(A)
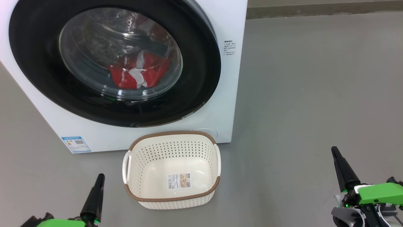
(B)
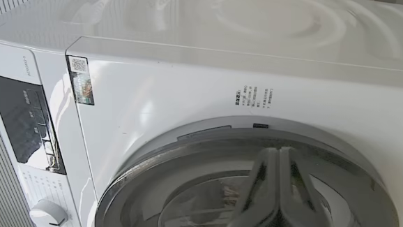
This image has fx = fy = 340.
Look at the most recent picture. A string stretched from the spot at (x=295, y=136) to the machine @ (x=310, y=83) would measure 7.1 cm.
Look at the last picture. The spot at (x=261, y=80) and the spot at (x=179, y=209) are 28.1 cm apart.
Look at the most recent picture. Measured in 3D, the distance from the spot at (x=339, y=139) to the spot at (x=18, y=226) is 217.9 cm.
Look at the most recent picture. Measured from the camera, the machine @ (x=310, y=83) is 42.6 cm away.
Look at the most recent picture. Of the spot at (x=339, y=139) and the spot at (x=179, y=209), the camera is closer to the spot at (x=339, y=139).
